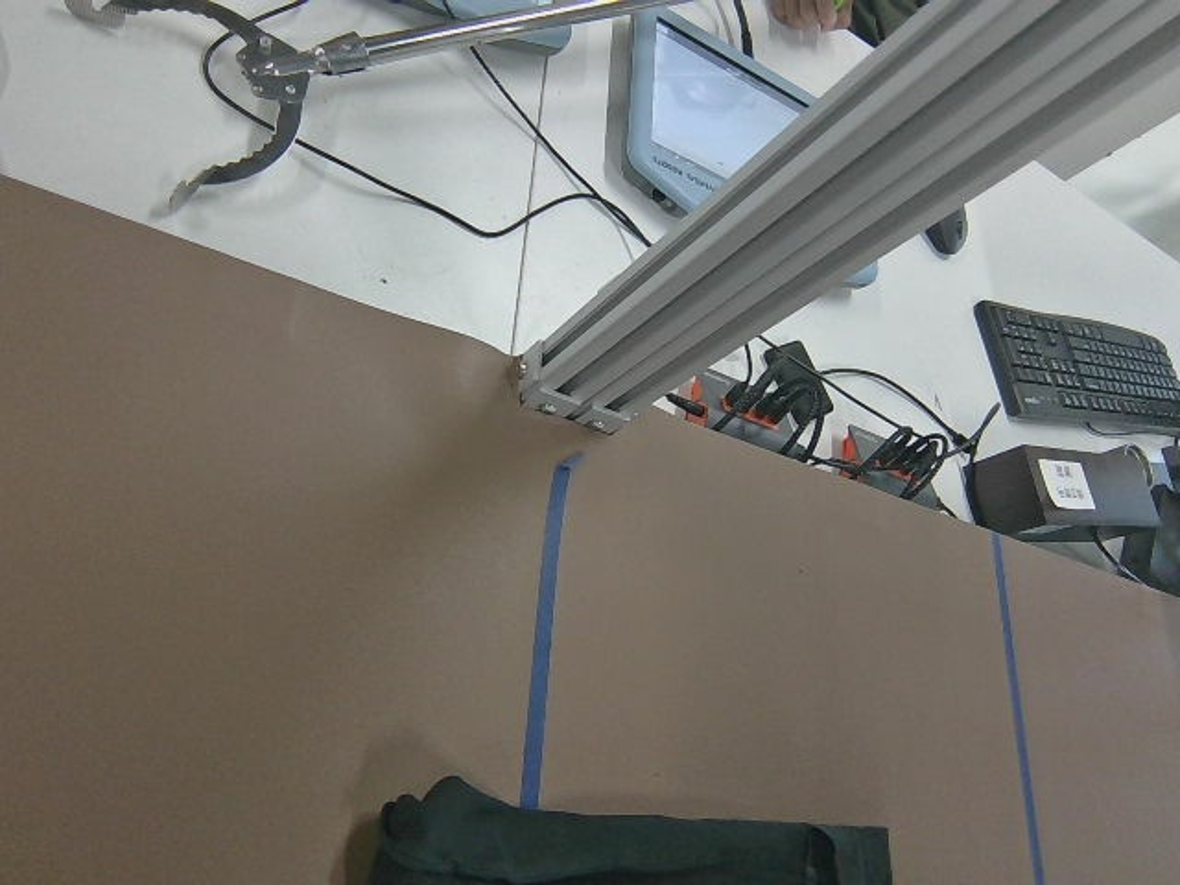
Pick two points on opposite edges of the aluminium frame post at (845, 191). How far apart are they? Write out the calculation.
True size: about 6.3 cm
Endpoints: (799, 118), (884, 253)
Size in the image = sqrt((884 - 799)^2 + (253 - 118)^2) = 160 px
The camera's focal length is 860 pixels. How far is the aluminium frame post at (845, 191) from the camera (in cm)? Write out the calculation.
Depth = focal length * true size / size in the image = 860 * 6.3 / 160 = 33.9 cm
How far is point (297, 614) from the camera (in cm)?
38.2
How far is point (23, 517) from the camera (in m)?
0.338
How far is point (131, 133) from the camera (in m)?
0.527
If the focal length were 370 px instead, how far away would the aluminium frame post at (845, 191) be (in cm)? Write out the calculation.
Depth = focal length * true size / size in the image = 370 * 6.3 / 160 = 14.6 cm
